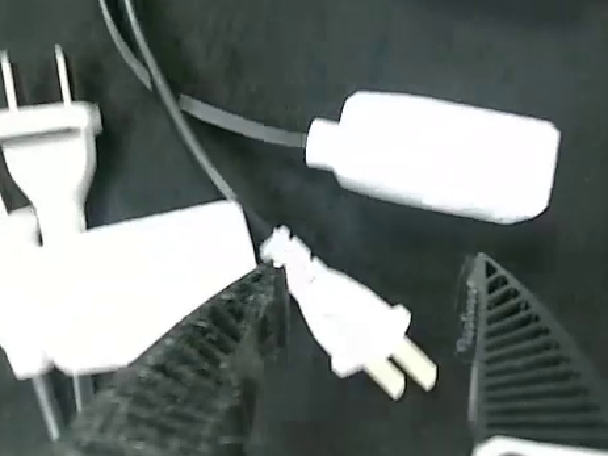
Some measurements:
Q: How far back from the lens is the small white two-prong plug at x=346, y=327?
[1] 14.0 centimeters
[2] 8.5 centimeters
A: [1] 14.0 centimeters
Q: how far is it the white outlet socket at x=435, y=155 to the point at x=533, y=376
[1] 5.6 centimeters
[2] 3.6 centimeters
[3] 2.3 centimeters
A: [1] 5.6 centimeters
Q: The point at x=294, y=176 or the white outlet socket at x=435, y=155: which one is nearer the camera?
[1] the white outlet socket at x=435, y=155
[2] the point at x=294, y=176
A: [1] the white outlet socket at x=435, y=155
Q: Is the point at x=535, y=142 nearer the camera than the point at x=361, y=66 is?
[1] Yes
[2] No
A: [1] Yes
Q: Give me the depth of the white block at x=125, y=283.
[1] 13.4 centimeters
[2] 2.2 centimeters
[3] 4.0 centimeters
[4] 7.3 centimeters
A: [1] 13.4 centimeters
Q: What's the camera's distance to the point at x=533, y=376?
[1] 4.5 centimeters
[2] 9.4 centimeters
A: [2] 9.4 centimeters
